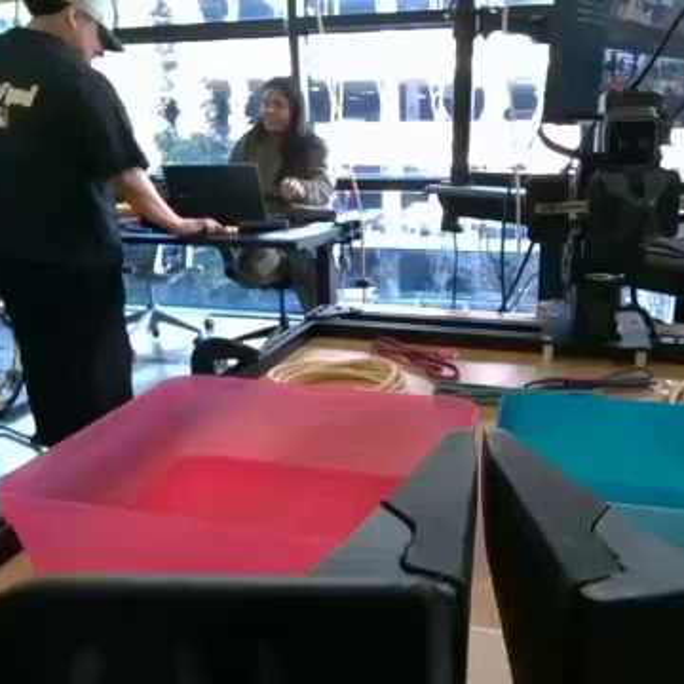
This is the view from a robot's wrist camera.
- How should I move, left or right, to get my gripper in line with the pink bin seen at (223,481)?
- left
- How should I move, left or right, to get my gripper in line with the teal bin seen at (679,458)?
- right
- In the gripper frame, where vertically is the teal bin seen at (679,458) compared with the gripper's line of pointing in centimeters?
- down by 17.6 cm
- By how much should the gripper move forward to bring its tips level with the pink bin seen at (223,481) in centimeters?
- about 30.9 cm
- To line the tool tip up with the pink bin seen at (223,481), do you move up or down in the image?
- down
